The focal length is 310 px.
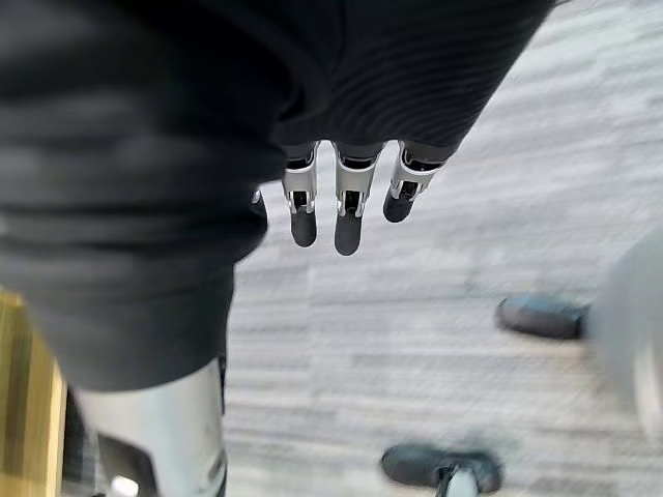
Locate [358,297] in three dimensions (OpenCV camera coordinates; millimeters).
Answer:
(70, 75, 603)

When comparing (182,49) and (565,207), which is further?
(565,207)

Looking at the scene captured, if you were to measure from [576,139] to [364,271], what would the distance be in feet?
1.35

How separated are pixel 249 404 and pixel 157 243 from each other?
70.8cm

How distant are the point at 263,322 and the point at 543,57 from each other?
0.73m

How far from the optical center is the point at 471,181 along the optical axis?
1.836 feet

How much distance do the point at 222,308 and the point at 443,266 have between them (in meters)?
0.54

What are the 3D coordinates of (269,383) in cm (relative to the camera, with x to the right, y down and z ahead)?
(-11.0, 26.1, 65.4)

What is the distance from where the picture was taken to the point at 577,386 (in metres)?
0.46

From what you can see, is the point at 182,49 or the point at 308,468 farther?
the point at 308,468

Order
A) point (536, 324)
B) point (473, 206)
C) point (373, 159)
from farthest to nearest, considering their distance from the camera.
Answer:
point (473, 206) > point (536, 324) > point (373, 159)

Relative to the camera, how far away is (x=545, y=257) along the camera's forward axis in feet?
1.64

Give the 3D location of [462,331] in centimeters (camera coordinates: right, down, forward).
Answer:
(23.5, 12.3, 52.6)

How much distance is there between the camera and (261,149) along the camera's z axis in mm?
51

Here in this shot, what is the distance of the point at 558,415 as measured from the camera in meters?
0.46

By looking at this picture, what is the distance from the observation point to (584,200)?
493mm

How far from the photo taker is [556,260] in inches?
19.40

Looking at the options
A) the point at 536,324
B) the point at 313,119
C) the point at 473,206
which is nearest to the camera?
the point at 313,119

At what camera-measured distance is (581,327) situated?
17.67 inches

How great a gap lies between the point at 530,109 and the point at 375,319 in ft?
1.50

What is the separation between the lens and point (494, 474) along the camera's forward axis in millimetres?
466

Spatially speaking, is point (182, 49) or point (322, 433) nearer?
point (182, 49)

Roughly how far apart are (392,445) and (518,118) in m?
0.61
